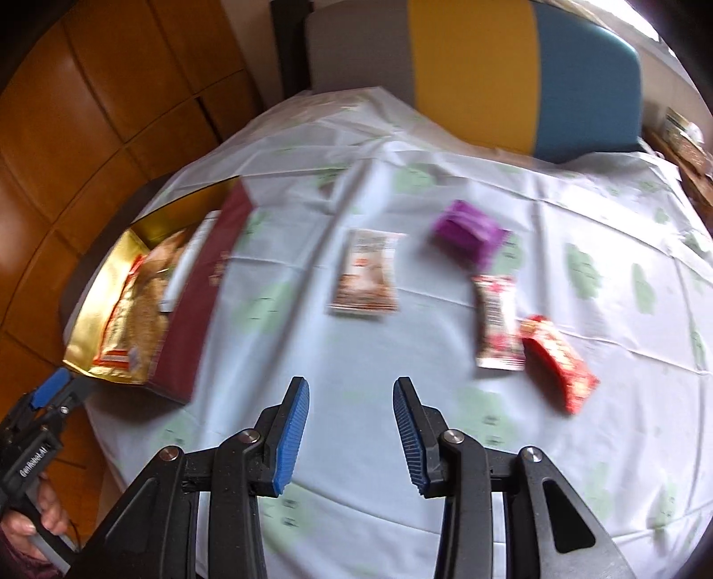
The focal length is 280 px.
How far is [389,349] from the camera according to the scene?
197 millimetres

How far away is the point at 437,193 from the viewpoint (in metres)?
0.274

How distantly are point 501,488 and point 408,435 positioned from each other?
37mm

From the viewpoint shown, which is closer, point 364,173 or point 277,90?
point 364,173

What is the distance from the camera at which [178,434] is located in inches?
7.49

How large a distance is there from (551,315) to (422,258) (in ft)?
0.413

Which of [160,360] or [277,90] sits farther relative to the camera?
[277,90]

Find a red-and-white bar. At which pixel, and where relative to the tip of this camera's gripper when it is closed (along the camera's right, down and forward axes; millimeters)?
[497,320], offset (106, -29, 51)

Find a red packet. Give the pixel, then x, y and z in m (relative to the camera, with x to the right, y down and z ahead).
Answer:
(557, 360), at (0.147, 0.036, 0.151)

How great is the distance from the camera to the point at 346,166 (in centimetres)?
33.0

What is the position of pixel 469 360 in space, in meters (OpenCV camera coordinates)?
(0.086, 0.036, 0.181)

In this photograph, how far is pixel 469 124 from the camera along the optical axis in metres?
0.626

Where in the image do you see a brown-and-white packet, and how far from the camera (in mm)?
(367, 271), 219 mm

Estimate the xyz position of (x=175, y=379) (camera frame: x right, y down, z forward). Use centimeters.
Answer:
(-14.6, 5.8, 19.0)

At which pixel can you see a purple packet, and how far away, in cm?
[468, 231], 20.8 cm

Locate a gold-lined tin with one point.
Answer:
(196, 307)

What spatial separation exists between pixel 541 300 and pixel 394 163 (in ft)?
0.749

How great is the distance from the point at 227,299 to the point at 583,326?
336mm

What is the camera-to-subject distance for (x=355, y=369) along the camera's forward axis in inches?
7.61

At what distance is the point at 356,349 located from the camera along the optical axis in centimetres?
20.1

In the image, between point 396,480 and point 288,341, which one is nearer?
point 396,480

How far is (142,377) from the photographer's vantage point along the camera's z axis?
20.1cm
